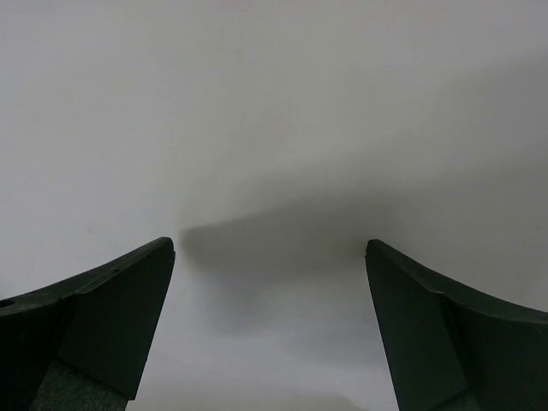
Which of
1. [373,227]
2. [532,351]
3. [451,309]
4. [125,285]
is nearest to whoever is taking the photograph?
[532,351]

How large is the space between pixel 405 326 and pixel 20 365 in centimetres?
9.7

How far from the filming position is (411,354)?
0.098 metres

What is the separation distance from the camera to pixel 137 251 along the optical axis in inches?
4.94

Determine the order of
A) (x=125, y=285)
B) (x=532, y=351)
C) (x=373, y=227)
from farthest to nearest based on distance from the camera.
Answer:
(x=373, y=227), (x=125, y=285), (x=532, y=351)

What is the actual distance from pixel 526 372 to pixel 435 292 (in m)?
0.031

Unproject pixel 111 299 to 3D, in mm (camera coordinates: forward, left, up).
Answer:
(97, 50, -28)

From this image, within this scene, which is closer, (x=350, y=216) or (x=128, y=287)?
(x=128, y=287)

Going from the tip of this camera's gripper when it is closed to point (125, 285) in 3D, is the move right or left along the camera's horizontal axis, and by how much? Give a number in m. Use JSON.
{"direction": "left", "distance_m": 0.044}

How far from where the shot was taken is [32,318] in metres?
0.067

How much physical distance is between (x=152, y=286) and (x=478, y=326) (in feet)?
0.354

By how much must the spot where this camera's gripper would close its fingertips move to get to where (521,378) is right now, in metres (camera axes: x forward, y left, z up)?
(-0.093, -0.047, -0.011)

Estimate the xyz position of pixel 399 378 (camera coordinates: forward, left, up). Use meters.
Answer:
(0.109, -0.038, -0.057)

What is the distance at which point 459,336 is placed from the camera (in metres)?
0.072

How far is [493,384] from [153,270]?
0.364 feet

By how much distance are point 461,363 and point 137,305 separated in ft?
0.322

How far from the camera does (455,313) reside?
2.92 inches

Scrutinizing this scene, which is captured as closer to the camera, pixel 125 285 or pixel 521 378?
pixel 521 378

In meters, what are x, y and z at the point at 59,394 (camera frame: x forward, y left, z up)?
(0.076, 0.051, -0.044)

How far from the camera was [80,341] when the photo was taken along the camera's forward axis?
82mm

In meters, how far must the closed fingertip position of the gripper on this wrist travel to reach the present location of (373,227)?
0.049

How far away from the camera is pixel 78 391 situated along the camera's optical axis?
0.082m

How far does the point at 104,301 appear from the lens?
0.305 ft

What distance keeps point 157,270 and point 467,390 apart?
10.9cm

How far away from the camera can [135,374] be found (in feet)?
0.372

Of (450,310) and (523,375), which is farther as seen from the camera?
(450,310)
